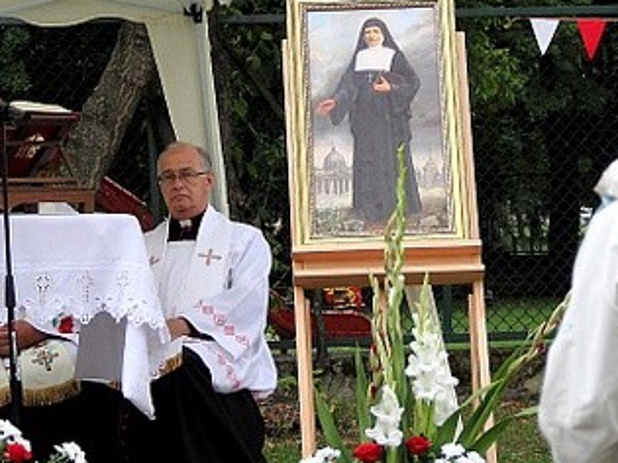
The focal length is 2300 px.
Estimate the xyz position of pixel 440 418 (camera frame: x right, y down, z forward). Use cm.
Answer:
(37, 53, 655)

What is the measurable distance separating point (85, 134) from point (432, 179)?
4428 mm

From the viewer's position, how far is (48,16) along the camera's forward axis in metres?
9.97

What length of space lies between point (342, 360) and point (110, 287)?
4400 mm

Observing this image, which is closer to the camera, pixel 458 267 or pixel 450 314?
pixel 458 267

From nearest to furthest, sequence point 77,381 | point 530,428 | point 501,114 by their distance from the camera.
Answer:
point 77,381
point 530,428
point 501,114

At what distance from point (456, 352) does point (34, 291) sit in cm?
543

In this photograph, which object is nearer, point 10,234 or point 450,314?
point 10,234

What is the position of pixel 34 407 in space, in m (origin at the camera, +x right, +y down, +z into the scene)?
(-1.02, 0.65, 8.56)

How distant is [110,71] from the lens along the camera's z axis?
11.5 m

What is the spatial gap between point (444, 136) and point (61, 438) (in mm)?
2138

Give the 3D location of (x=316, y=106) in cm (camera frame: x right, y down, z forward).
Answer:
(3, -40, 740)

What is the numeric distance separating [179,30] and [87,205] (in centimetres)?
216

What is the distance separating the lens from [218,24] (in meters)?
11.6

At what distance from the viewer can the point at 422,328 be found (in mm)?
6298

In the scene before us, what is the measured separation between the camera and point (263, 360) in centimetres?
876

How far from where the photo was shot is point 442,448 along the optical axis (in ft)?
21.2

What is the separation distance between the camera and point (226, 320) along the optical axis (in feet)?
28.4

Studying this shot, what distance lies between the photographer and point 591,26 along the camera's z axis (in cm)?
1123

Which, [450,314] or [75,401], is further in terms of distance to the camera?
[450,314]

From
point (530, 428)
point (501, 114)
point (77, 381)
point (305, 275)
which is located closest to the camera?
point (305, 275)

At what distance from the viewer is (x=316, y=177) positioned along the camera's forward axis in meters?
7.31

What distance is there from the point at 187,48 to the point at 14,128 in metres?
2.39
